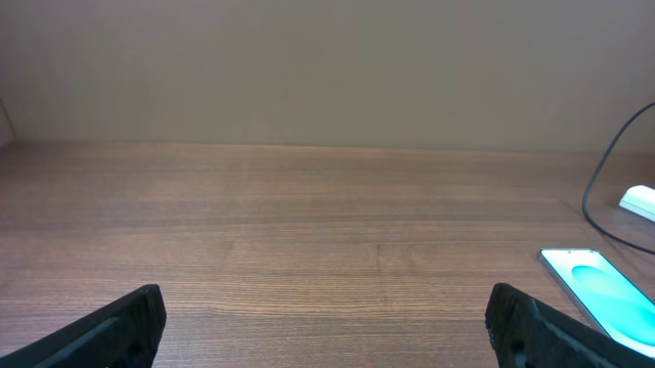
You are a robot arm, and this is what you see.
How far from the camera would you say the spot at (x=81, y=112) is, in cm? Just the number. 60.3
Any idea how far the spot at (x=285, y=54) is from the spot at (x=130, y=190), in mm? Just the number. 323
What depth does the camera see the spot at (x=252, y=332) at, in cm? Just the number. 28.3
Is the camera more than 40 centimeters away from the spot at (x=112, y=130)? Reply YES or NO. YES
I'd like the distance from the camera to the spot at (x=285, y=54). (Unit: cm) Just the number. 55.9
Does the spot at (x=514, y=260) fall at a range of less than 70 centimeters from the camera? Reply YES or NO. YES
